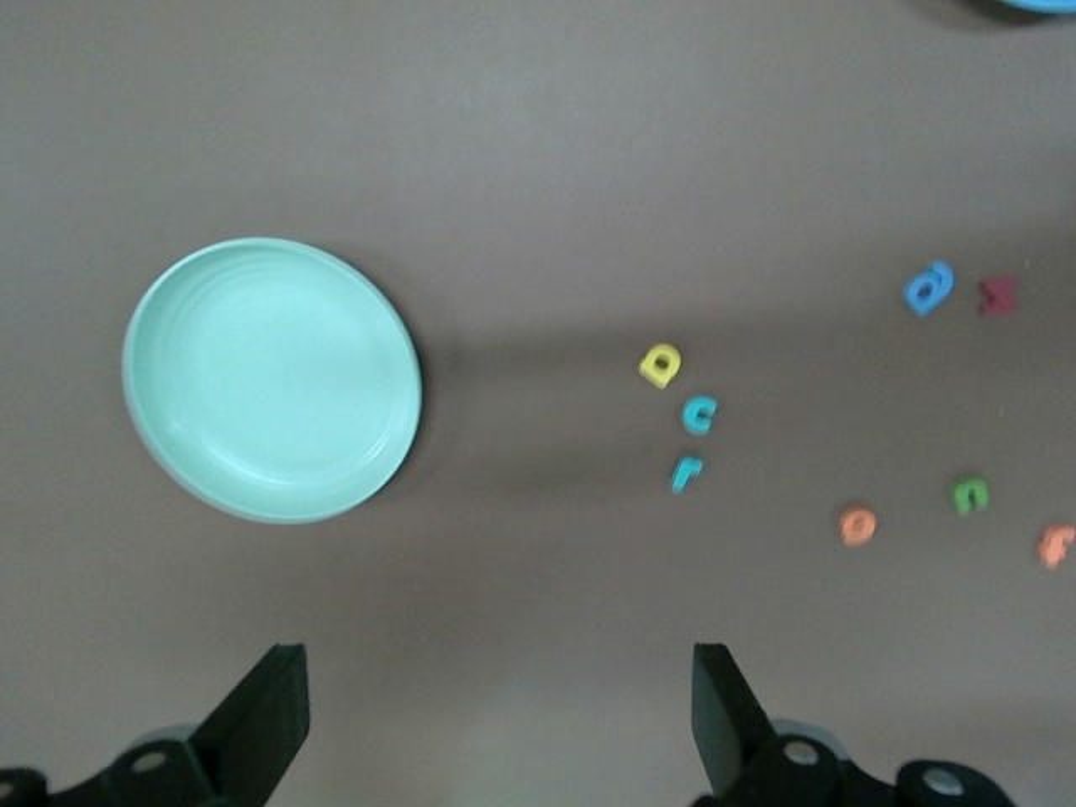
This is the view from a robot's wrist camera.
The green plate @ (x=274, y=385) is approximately 19.7 cm in width.
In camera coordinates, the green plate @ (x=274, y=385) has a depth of 46.0 cm.
